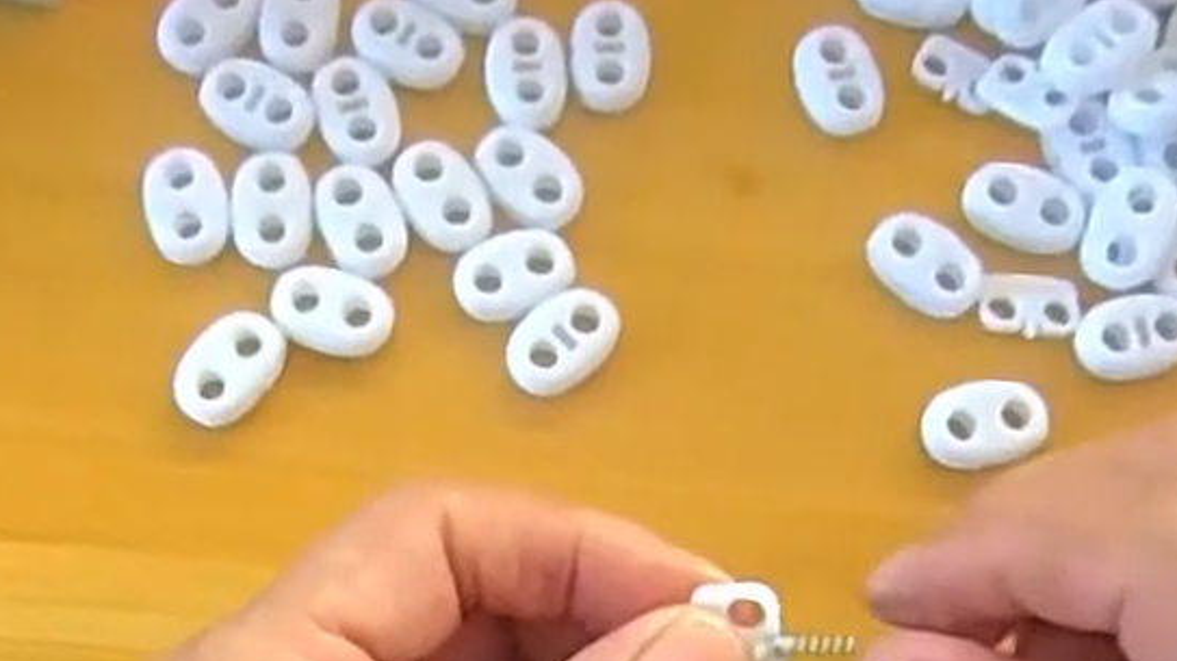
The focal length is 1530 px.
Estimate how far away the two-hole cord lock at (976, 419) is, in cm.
27.8
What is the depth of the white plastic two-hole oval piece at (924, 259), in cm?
28.6
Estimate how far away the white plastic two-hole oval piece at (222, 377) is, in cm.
28.0
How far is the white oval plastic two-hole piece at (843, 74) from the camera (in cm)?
29.5
